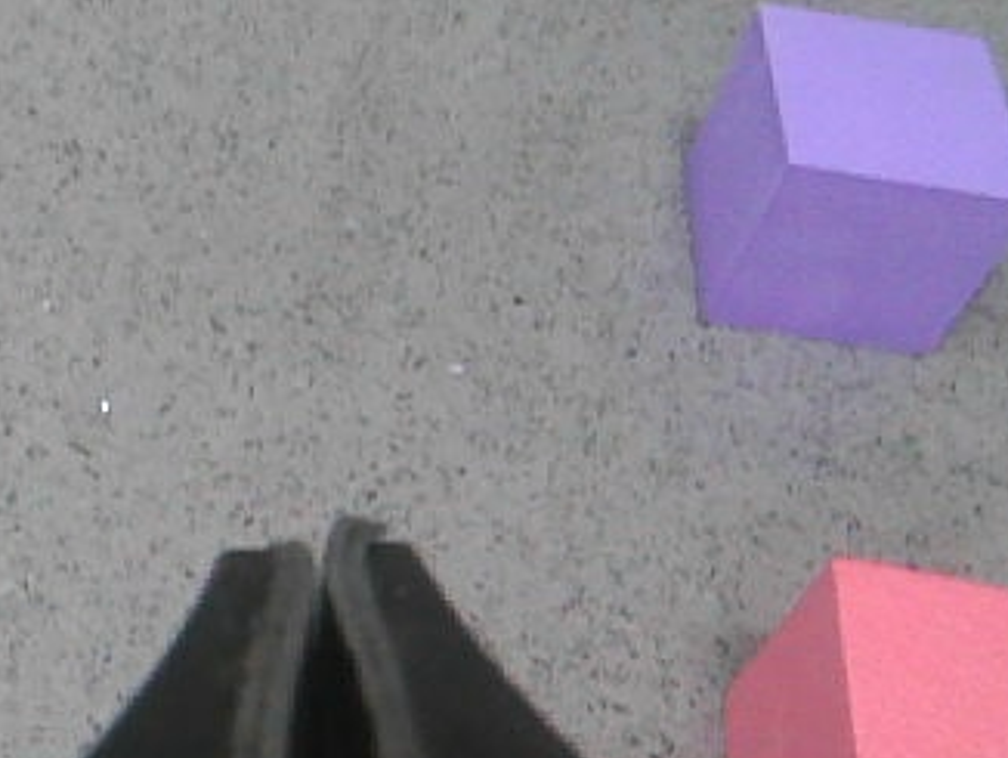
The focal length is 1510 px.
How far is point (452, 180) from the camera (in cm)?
41.9
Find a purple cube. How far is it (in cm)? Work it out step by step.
Pixel: (864, 190)
Edges: (839, 339), (887, 24)
Size in pixels = √((887 − 839)² + (339 − 24)²) = 319 px
True size ≈ 8.2 cm
Depth = focal length × true size / size in pixels = 1510 × 8.2 / 319 = 38.8 cm
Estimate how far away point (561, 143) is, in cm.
43.6
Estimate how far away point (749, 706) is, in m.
0.311
